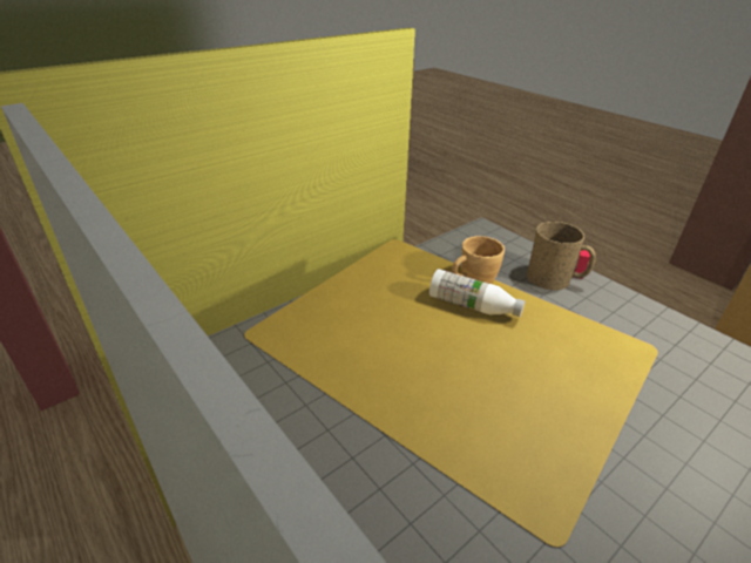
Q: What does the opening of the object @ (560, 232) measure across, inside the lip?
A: approx. 8 cm
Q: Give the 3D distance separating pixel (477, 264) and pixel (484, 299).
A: approx. 9 cm
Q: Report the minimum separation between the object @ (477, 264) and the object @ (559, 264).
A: approx. 6 cm
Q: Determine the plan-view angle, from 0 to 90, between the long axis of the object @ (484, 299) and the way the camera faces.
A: approx. 63°
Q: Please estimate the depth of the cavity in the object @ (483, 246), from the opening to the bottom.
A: approx. 7 cm
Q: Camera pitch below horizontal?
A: approx. 35°
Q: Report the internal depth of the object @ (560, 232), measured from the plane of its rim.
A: approx. 10 cm
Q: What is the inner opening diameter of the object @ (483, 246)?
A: approx. 7 cm
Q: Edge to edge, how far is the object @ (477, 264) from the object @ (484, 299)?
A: approx. 1 cm
